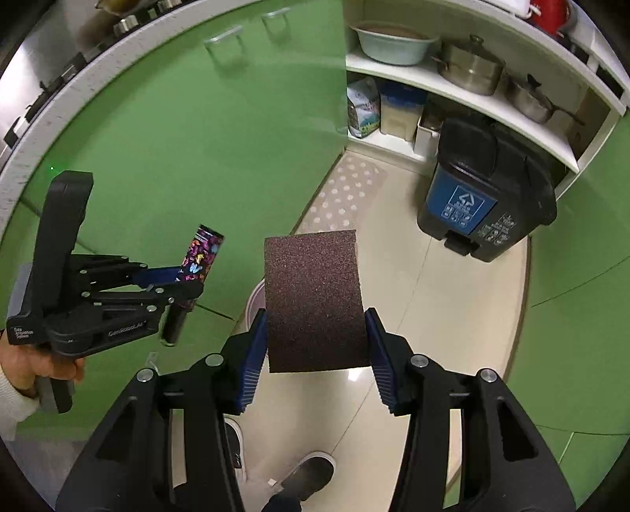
the point at <134, 105> depth value - 7 inches
estimated 3D distance, the point at <134, 105> to the point at <472, 246> - 38 inches
the point at <296, 77> observed depth - 18 inches
the point at <296, 77> distance from the point at <274, 304> - 22 inches
the point at <269, 207> distance to camera - 25 inches
front-most of the point at <343, 411>, the point at <472, 246> - the point at <343, 411>
distance camera to the point at <385, 291> - 30 inches
